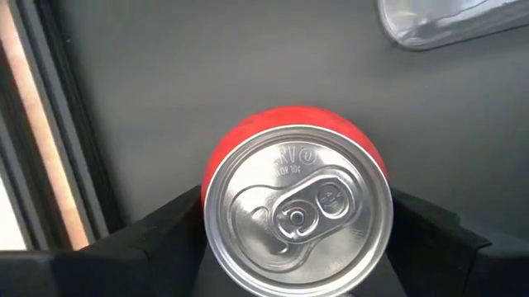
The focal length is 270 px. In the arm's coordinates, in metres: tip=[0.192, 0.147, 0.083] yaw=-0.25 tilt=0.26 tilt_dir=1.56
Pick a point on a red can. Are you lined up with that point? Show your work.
Red can: at (297, 219)
Going straight down, the gripper lands at: (291, 197)
Gap right in the picture ≈ 0.000 m
Gap up in the picture ≈ 0.003 m
Picture right, in the arm's axes = (cos(yaw), sin(yaw)) = (cos(-0.25), sin(-0.25)) = (0.969, -0.247)
Picture up, in the arm's axes = (-sin(yaw), cos(yaw)) = (0.247, 0.969)
Move = gap right × picture right + gap up × picture up = 0.000 × (0.969, -0.247) + 0.003 × (0.247, 0.969) = (0.001, 0.003) m
Target = tip + move = (0.192, 0.147) + (0.001, 0.003) = (0.193, 0.150) m
Length of the move = √(0.001² + 0.003²) = 0.003 m
Lined up (within 0.02 m)? 0.003 < 0.02, so yes
